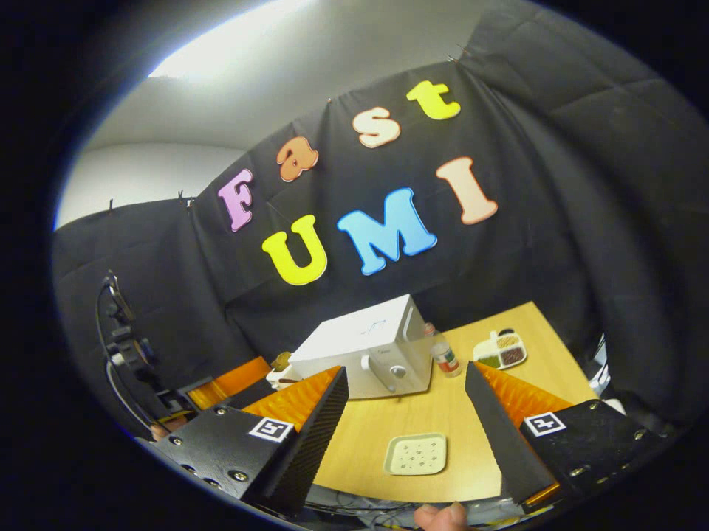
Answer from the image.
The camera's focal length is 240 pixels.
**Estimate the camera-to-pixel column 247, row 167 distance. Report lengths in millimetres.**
About 1189 millimeters.

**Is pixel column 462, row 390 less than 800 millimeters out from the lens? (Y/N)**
Y.

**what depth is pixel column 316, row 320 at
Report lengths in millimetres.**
About 1130 millimeters.

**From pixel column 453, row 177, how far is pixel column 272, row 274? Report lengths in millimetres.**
About 986 millimeters.

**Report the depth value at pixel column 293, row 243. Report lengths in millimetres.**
About 1110 millimeters.

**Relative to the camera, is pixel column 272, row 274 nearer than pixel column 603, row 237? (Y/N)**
N.

